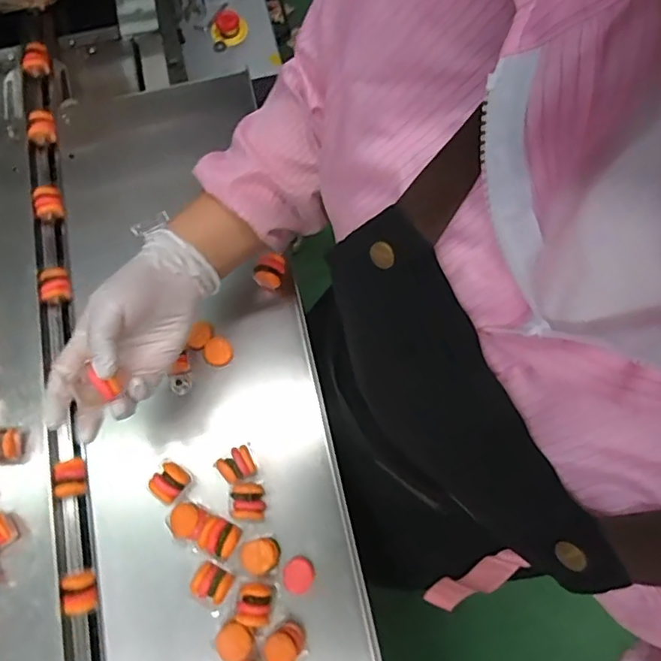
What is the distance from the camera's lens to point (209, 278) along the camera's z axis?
1.519 feet

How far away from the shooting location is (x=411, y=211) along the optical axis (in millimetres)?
281

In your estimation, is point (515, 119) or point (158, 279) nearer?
point (515, 119)

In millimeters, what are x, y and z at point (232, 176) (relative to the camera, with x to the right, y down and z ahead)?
(-77, -121, 438)

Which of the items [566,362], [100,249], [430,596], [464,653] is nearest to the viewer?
[566,362]

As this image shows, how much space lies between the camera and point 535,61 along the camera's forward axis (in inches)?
7.74

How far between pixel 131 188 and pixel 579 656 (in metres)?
1.223

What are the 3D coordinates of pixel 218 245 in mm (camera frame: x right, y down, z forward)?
(-93, -71, 464)

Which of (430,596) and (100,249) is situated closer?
(430,596)

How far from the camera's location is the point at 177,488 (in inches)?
19.98

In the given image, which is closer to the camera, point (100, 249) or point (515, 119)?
point (515, 119)

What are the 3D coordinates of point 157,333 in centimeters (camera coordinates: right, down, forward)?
(-13.7, 0.2, 44.2)

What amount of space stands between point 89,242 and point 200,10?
435 millimetres

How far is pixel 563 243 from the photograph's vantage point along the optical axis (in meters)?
0.255

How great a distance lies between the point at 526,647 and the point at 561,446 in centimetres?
109.9

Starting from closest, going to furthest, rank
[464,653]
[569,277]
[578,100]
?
[578,100]
[569,277]
[464,653]

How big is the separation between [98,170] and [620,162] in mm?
845

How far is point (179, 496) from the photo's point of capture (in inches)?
20.07

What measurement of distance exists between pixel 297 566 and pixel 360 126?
1.258ft

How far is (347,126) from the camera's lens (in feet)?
0.953

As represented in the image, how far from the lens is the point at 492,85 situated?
0.206 meters

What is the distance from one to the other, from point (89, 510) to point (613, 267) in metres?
0.487

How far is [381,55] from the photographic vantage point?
0.864 ft
